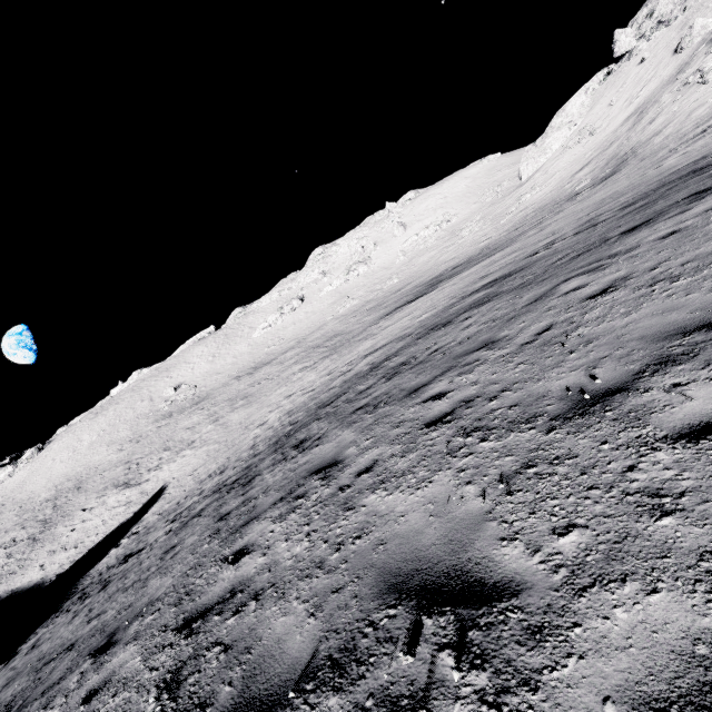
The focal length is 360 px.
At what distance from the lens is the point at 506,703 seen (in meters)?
1.82

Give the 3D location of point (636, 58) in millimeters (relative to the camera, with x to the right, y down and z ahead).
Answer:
(35039, -37121, 44406)

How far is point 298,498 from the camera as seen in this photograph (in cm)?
592

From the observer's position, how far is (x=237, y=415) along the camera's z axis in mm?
35312

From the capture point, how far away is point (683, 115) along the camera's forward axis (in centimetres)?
2845

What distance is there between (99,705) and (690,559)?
223 inches

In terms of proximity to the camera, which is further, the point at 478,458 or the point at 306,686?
the point at 478,458

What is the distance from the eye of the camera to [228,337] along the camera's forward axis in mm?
75812

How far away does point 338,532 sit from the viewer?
426 cm

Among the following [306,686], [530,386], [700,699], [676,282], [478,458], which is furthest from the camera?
[676,282]

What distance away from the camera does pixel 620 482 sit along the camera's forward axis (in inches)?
105

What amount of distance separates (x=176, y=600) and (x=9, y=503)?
72.9 metres

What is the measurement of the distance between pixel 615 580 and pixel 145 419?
67.8m

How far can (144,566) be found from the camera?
9.71 m

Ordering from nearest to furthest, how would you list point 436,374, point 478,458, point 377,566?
point 377,566, point 478,458, point 436,374

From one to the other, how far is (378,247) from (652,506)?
72.4 metres

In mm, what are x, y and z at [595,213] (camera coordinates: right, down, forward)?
(11775, -7021, 17484)

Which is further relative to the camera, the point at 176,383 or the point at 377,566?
the point at 176,383

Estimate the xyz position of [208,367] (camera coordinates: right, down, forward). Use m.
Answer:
(-28.08, 2.23, 67.81)

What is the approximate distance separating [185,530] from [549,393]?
10566mm

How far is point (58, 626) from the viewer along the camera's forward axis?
37.5 feet

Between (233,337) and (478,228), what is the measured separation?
5172cm

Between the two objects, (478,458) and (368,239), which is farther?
(368,239)
